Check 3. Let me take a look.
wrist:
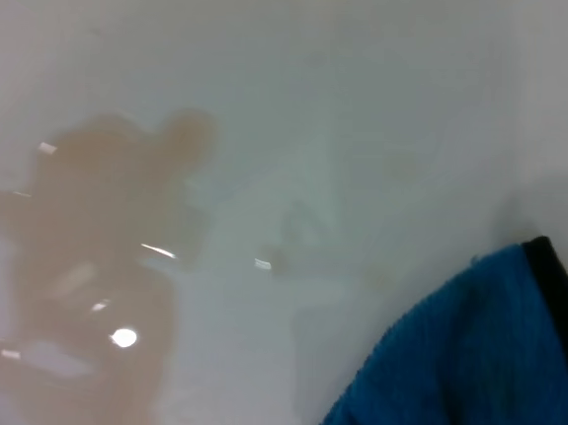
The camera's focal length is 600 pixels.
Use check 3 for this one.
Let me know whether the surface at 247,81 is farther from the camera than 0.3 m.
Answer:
no
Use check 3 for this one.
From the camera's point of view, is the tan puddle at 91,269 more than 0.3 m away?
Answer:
no
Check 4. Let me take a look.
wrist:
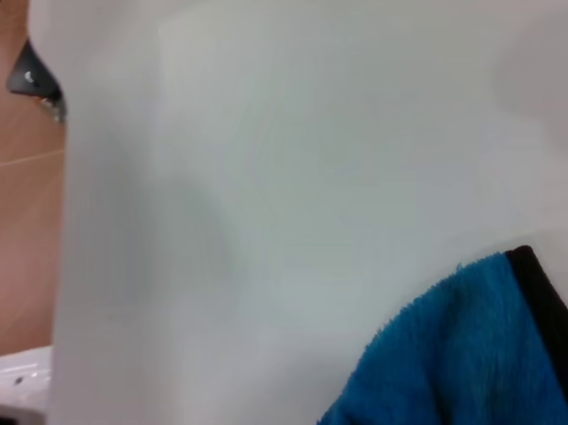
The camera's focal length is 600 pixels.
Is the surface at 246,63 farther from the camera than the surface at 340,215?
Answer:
yes
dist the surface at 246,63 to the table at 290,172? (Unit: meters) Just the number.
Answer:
0.054
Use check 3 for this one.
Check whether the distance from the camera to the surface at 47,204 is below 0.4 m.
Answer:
yes
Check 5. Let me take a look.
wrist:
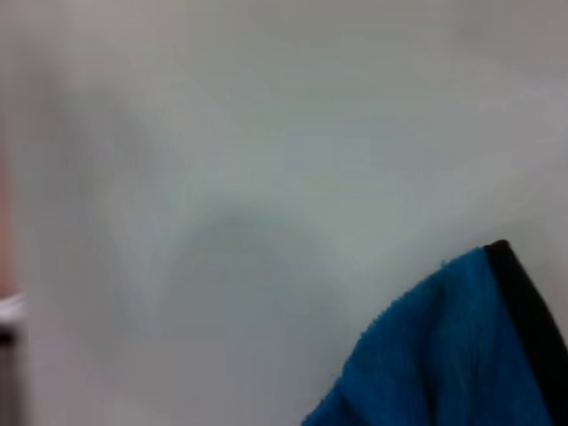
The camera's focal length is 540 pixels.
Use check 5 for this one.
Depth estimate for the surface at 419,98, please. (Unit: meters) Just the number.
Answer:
0.218
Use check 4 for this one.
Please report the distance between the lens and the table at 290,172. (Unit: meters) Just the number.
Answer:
0.224
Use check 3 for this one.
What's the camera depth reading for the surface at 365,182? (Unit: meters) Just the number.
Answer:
0.218
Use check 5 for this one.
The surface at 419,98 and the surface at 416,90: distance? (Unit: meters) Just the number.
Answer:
0.003
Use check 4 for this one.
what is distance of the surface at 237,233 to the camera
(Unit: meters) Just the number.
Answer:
0.223
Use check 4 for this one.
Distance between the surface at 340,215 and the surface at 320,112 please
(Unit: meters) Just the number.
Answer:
0.043
